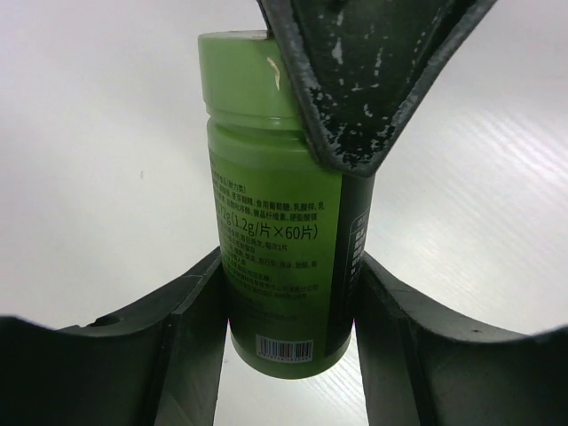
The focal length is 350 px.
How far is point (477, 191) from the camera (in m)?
0.238
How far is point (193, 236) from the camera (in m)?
0.295
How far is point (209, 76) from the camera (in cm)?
8.0
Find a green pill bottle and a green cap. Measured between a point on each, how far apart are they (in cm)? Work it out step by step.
Green pill bottle: at (293, 217), depth ≈ 8.7 cm
Green cap: at (245, 83), depth ≈ 7.4 cm
Offset in the image plane ≈ 3.1 cm
Depth offset = 8.7 - 7.4 = 1.3 cm
Total distance = √(offset in the image plane² + depth offset²) = √(3.1² + 1.3²) = 3.4 cm
